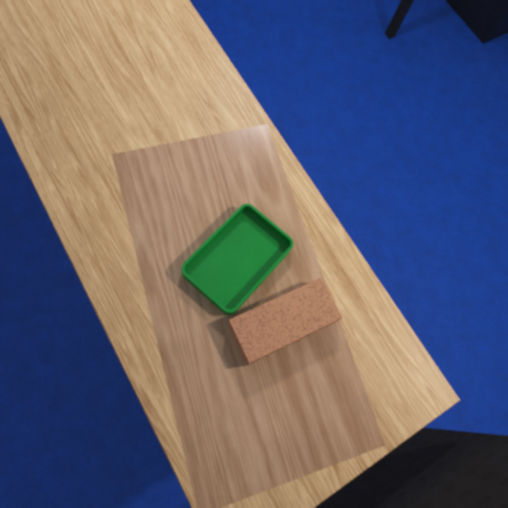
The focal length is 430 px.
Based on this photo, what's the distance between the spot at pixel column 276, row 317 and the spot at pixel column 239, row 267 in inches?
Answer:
5.0
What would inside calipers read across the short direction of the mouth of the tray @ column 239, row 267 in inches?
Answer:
4.7
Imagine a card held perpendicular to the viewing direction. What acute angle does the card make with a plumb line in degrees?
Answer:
69
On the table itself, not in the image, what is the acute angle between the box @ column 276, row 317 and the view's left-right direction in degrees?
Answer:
26
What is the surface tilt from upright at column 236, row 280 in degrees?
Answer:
90
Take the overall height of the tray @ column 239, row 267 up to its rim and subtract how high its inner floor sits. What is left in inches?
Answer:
0.8
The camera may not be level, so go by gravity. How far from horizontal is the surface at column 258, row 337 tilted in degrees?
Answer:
0
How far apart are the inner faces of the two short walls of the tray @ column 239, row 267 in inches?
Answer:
7.2
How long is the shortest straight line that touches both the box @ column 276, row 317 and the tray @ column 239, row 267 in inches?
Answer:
0.4
